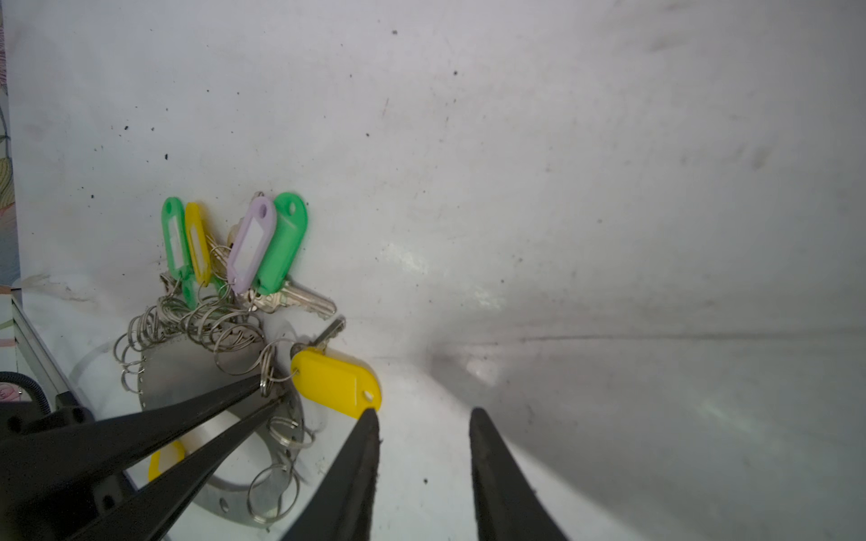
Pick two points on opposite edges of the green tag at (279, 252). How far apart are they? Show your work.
Physical size ≈ 4.6 cm
Edge pixels: (269, 294), (295, 194)
Size in pixels = √((295 − 269)² + (294 − 194)²) = 103 px
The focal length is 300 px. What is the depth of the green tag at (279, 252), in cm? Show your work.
Distance = focal length × physical size ÷ size in pixels = 300 × 4.6 ÷ 103 = 13.4 cm
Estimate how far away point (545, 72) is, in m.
0.084
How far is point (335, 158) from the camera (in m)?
0.123
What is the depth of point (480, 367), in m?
0.103
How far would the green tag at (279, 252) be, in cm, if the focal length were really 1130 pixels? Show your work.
Distance = focal length × physical size ÷ size in pixels = 1130 × 4.6 ÷ 103 = 50.5 cm
